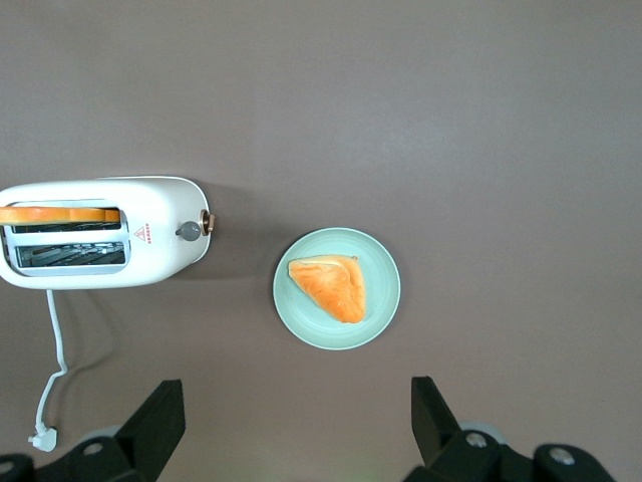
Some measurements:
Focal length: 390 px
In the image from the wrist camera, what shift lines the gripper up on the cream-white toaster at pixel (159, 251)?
left: 18.7 cm, up: 0.3 cm

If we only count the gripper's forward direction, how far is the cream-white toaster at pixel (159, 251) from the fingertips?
about 30.2 cm

